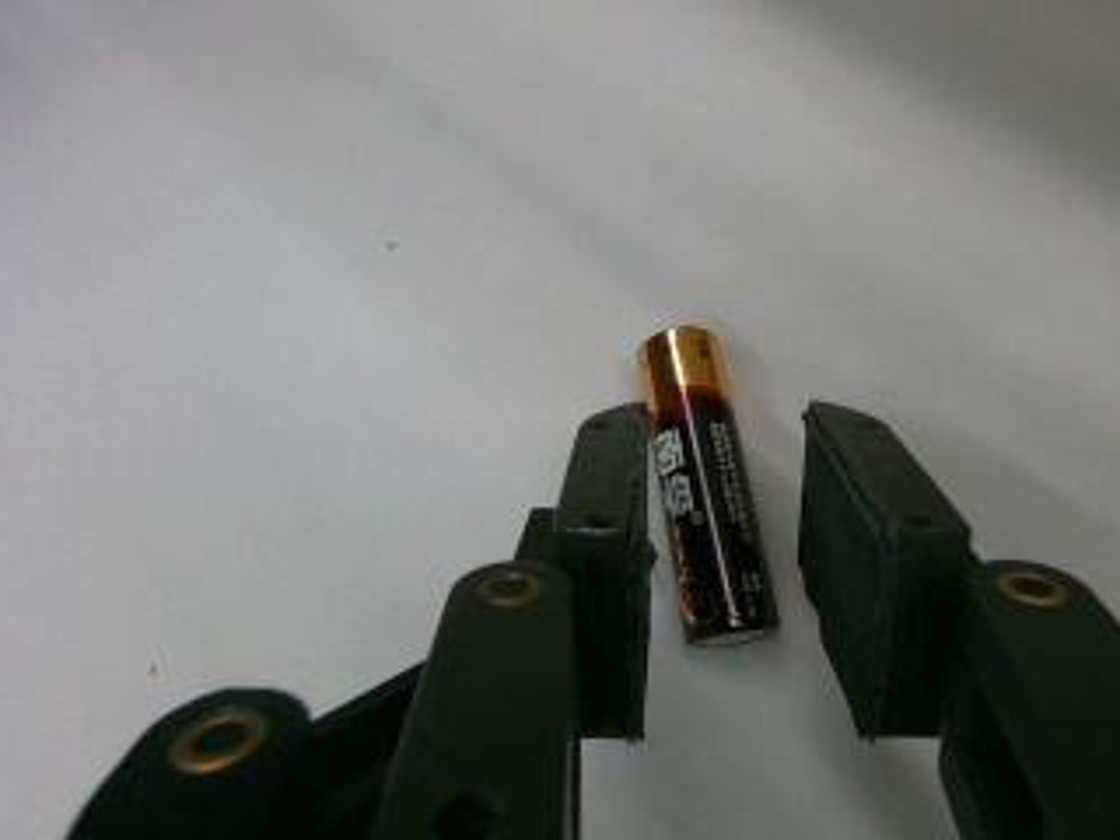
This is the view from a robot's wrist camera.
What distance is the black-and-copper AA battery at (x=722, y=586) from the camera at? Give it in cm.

11 cm

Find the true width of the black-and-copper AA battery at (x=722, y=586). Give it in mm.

13 mm

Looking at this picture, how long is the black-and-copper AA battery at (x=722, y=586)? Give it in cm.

5 cm

